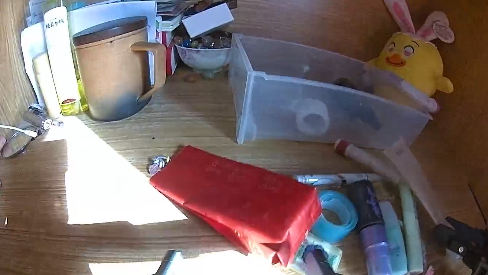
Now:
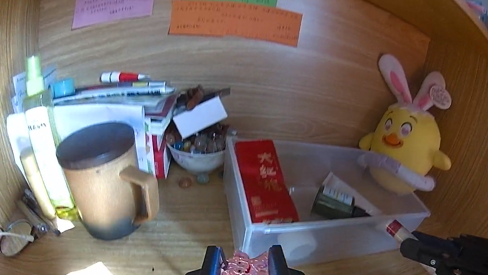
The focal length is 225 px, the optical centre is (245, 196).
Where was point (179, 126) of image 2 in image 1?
[188, 27]
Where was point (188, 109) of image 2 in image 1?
[198, 12]
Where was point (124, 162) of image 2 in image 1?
[136, 38]
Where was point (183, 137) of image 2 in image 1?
[191, 37]
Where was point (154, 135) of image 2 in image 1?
[164, 32]
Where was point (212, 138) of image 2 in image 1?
[218, 38]
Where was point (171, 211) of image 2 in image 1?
[176, 97]
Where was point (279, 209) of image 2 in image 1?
hidden
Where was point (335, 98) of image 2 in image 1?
[339, 19]
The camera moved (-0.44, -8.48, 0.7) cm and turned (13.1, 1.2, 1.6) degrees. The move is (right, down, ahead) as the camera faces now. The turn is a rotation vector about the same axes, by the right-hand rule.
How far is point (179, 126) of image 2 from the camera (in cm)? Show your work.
Match in image 1: (188, 27)
Lens distortion: too large to triangulate
Estimated depth ≈ 29.6 cm
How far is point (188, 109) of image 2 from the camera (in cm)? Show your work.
Match in image 1: (198, 12)
Lens distortion: too large to triangulate
Estimated depth ≈ 27.3 cm
